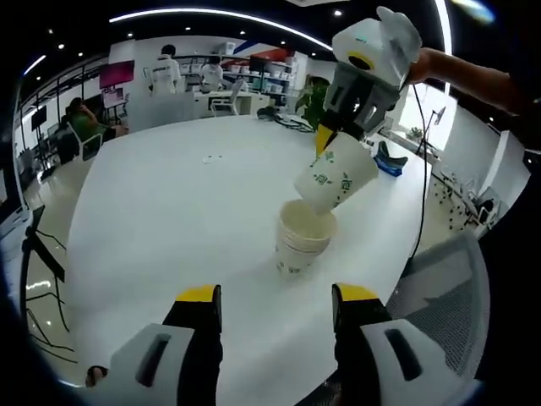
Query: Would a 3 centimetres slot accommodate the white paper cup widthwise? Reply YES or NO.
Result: NO
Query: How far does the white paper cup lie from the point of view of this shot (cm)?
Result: 18 centimetres
